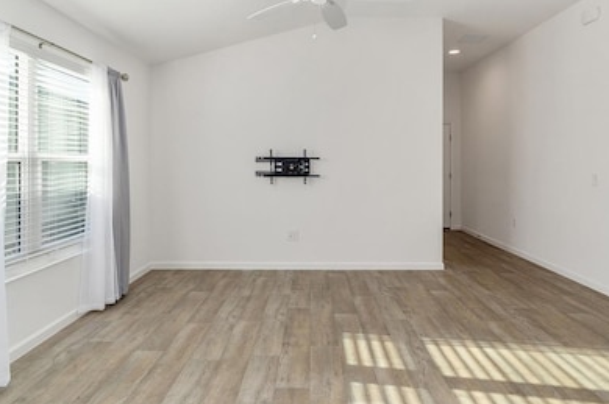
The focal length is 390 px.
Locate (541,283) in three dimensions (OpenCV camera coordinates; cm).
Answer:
(250, 83, 411)

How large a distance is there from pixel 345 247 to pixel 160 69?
3.15 meters

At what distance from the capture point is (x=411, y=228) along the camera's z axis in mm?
4686

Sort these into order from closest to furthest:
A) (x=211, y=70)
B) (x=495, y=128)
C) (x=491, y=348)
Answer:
(x=491, y=348), (x=211, y=70), (x=495, y=128)

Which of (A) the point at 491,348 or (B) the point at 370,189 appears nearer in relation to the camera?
(A) the point at 491,348

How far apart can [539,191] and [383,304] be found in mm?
2713

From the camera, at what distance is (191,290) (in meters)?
4.06

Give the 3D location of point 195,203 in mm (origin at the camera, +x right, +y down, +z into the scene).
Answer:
(-1316, -5, 4847)

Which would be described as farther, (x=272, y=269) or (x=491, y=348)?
(x=272, y=269)

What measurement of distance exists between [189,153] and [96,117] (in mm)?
1398

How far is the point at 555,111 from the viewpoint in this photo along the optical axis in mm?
4348

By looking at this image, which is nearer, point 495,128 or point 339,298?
point 339,298

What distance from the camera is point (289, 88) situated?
464 cm

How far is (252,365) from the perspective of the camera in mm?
2559

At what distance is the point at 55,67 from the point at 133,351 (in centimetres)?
223

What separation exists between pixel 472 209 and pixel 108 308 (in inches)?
227

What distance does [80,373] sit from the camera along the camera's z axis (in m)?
2.53

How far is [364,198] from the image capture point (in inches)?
185

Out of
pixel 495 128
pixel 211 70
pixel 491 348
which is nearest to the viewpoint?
pixel 491 348

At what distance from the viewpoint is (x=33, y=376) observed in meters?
2.51

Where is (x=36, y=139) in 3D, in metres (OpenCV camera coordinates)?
(-1.95, -0.47, 2.90)

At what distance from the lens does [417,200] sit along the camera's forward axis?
4656 millimetres

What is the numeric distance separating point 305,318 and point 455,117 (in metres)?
5.58
